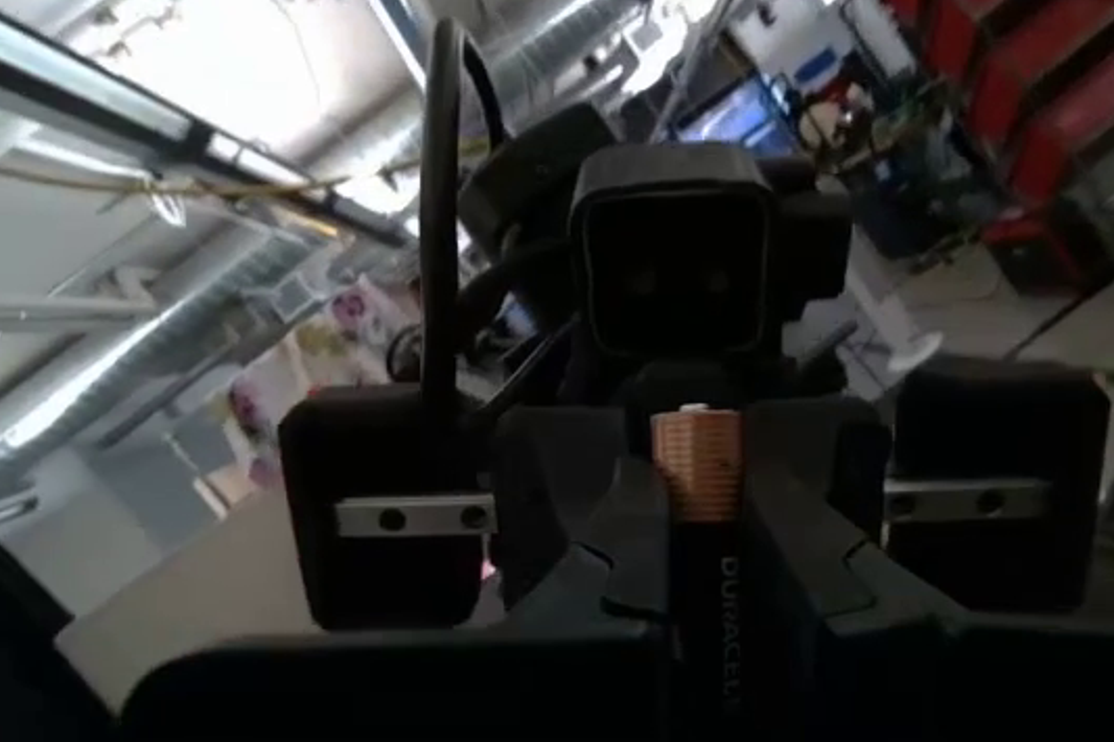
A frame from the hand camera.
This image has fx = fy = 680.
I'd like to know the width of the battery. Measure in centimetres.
1.2
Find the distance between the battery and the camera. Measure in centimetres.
9.4
